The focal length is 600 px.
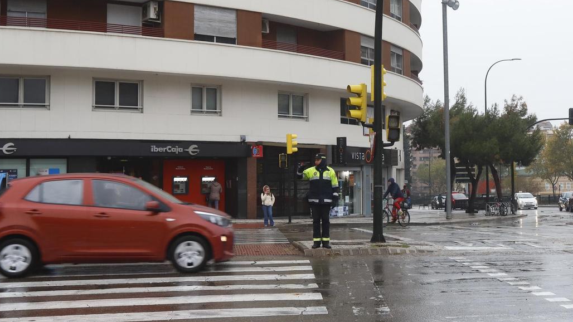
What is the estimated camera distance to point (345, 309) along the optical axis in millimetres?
6921

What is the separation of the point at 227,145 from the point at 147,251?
16051mm

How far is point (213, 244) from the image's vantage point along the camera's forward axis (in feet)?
32.3

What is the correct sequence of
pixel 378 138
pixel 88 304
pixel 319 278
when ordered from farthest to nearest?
pixel 378 138, pixel 319 278, pixel 88 304

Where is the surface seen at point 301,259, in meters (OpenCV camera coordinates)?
(0.29, 1.94, 11.86)

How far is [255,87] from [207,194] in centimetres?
515

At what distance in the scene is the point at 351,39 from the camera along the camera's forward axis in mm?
28836

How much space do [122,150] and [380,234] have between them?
13.1 metres

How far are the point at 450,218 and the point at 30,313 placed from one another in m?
23.9

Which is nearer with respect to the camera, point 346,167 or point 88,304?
point 88,304

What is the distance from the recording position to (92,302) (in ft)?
24.6

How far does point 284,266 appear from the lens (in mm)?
10745

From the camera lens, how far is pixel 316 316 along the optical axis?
21.6 feet

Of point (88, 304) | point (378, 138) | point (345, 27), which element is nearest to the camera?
point (88, 304)

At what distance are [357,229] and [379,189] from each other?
7814 mm

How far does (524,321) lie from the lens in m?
6.28

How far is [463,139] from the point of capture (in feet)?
119

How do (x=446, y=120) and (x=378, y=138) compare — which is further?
(x=446, y=120)

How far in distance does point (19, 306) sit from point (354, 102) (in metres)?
8.89

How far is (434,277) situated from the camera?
9390 millimetres

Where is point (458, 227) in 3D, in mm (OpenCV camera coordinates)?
(6800, 2612, 23635)

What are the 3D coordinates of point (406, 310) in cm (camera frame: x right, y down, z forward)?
(137, 171, 684)

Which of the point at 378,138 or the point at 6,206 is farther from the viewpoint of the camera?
the point at 378,138
